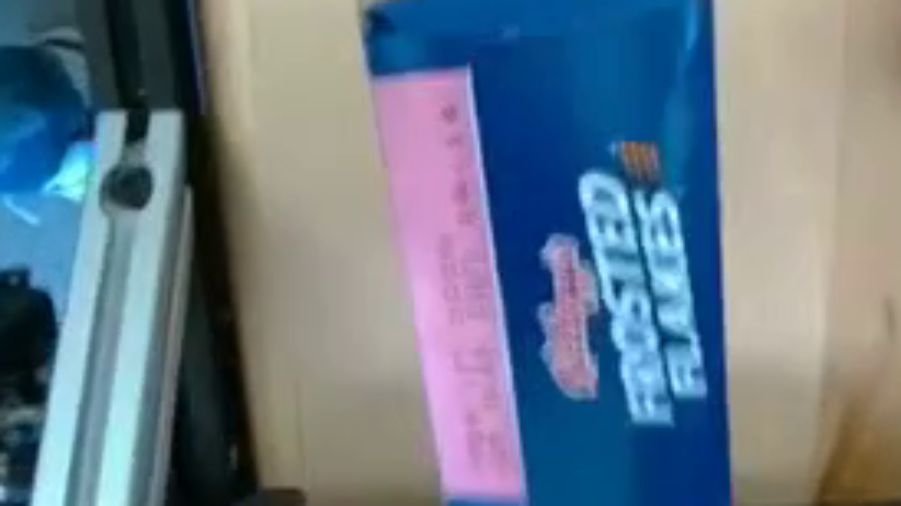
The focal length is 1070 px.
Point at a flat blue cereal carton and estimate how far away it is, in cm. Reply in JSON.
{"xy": [570, 264], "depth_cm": 12.6}
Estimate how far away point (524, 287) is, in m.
0.13
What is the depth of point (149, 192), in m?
0.24
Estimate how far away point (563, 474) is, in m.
0.14
